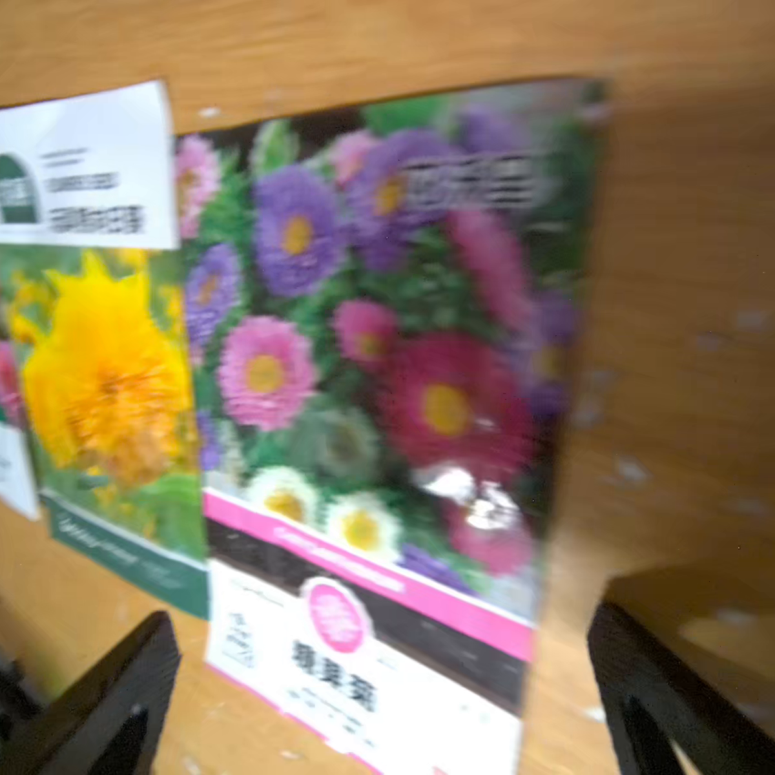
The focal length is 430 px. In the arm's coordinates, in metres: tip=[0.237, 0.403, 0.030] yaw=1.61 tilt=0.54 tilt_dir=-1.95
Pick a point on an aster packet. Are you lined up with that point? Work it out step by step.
Aster packet: pixel (383, 348)
Spot straight below the gripper: (419, 567)
Offset right in the picture ≈ -0.011 m
Offset up in the picture ≈ 0.054 m
Picture right, in the arm's axes = (cos(yaw), sin(yaw)) = (cos(1.61), sin(1.61)) = (-0.039, 0.999)
Picture up, in the arm's axes = (-sin(yaw), cos(yaw)) = (-0.999, -0.039)
Move = offset right × picture right + offset up × picture up = -0.011 × (-0.039, 0.999) + 0.054 × (-0.999, -0.039) = (-0.054, -0.013) m
Target = tip + move = (0.237, 0.403) + (-0.054, -0.013) = (0.183, 0.390) m
Distance to move = √((-0.054)² + (-0.013)²) = 0.056 m
Lined up (within 0.02 m)? 0.056 ≥ 0.02, so no
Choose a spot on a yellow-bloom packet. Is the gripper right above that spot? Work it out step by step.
Yellow-bloom packet: pixel (108, 375)
Spot straight below the gripper: (419, 567)
Offset right in the picture ≈ -0.128 m
Offset up in the picture ≈ 0.034 m
Picture right, in the arm's axes = (cos(yaw), sin(yaw)) = (cos(1.61), sin(1.61)) = (-0.039, 0.999)
Picture up, in the arm's axes = (-sin(yaw), cos(yaw)) = (-0.999, -0.039)
Move = offset right × picture right + offset up × picture up = -0.128 × (-0.039, 0.999) + 0.034 × (-0.999, -0.039) = (-0.029, -0.129) m
Target = tip + move = (0.237, 0.403) + (-0.029, -0.129) = (0.208, 0.274) m
Distance to move = √((-0.029)² + (-0.129)²) = 0.132 m
Lined up (within 0.02 m)? 0.132 ≥ 0.02, so no
